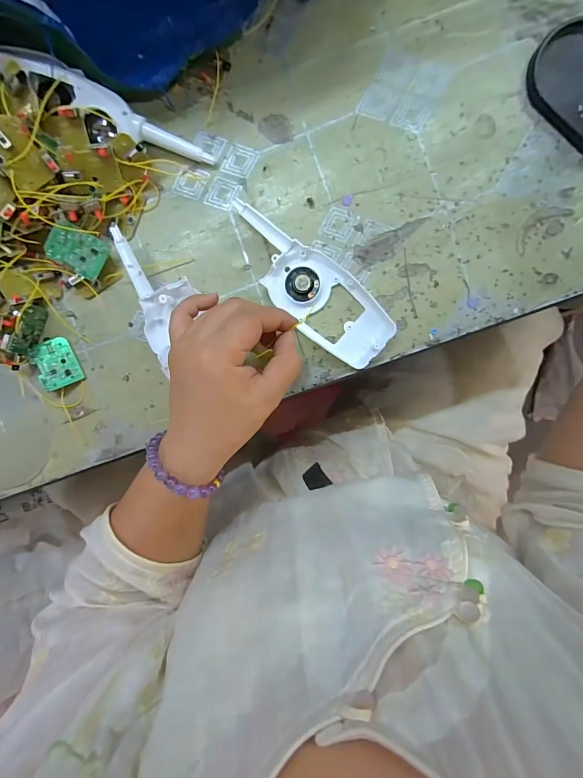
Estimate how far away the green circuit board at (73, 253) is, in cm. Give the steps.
Edges: (48, 235), (105, 264)
Real size ~ 5.3 cm
Size in the image = sqrt((105 - 48)**2 + (264 - 235)**2) = 64 px
Focal length ~ 360 px
Depth = focal length * real size / size in the image = 360 * 5.3 / 64 = 29.8 cm
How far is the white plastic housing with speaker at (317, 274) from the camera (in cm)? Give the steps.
Edges: (232, 202), (395, 334)
Real size ~ 17.3 cm
Size in the image = sqrt((395 - 232)**2 + (334 - 202)**2) = 210 px
Depth = focal length * real size / size in the image = 360 * 17.3 / 210 = 29.7 cm
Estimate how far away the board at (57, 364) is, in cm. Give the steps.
Edges: (45, 339), (66, 387)
Real size ~ 4.6 cm
Size in the image = sqrt((66 - 45)**2 + (387 - 339)**2) = 52 px
Depth = focal length * real size / size in the image = 360 * 4.6 / 52 = 31.8 cm
